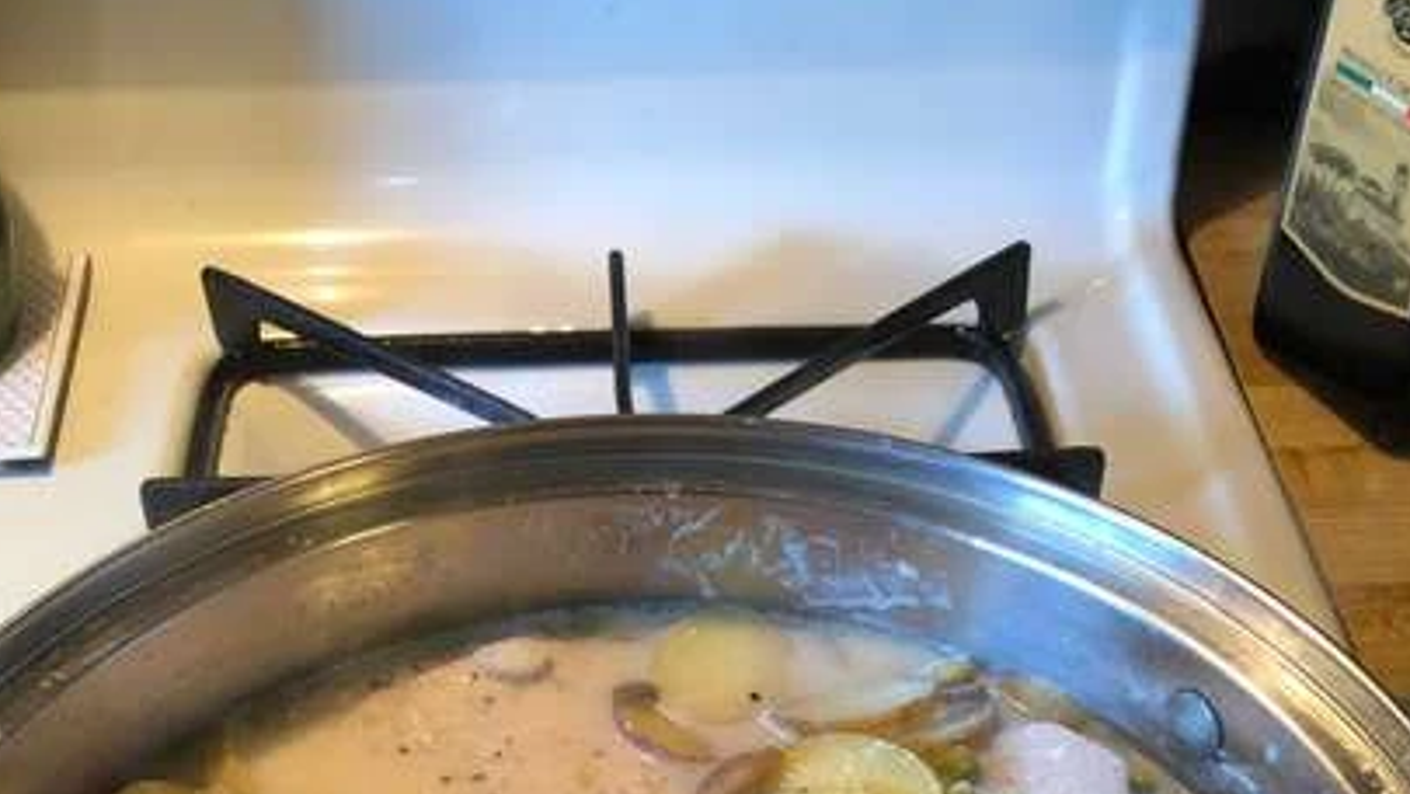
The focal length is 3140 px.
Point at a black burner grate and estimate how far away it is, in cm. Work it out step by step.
Pixel: (617, 346)
Edges: (207, 374), (1014, 346)
Span in the image = √((1014 − 207)² + (374 − 346)²) = 807 px
Actual span ≈ 18.5 cm
Distance = focal length × actual span / span in the image = 3140 × 18.5 / 807 = 72.0 cm
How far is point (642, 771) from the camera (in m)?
0.641
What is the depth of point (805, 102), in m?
0.762
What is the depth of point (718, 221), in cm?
76.9
